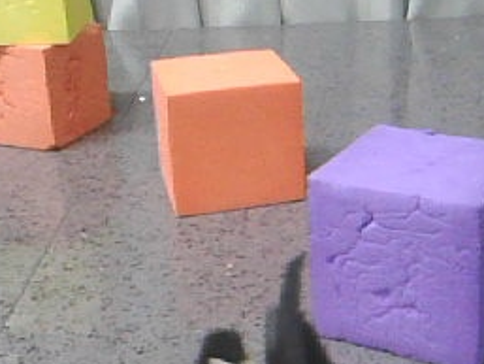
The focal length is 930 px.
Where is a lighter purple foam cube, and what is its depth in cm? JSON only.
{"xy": [415, 212], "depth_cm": 28.8}
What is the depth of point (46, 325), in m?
0.343
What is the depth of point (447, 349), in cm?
29.9
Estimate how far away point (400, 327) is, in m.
0.305
